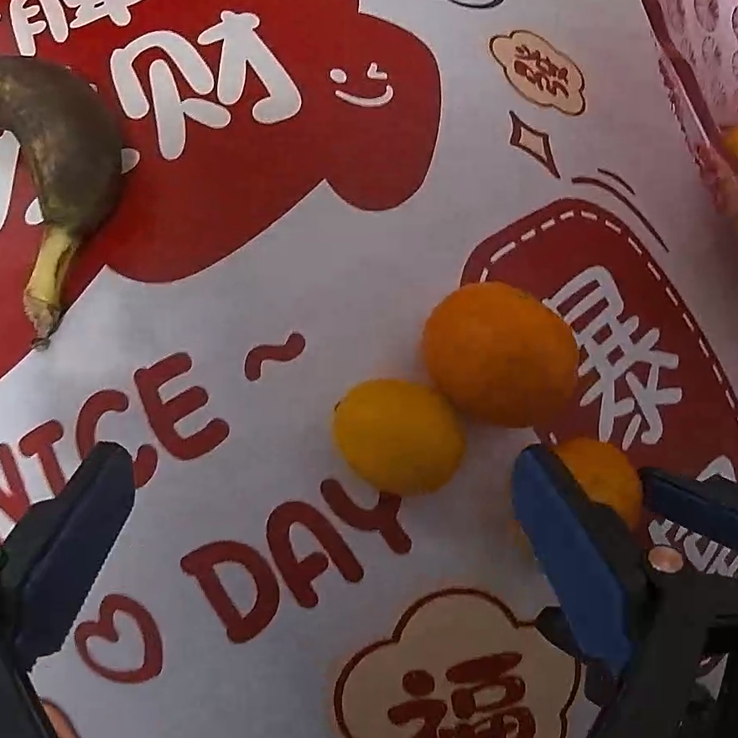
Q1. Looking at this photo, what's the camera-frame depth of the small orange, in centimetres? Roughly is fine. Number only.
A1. 13

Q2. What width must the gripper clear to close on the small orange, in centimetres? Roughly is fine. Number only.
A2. 4

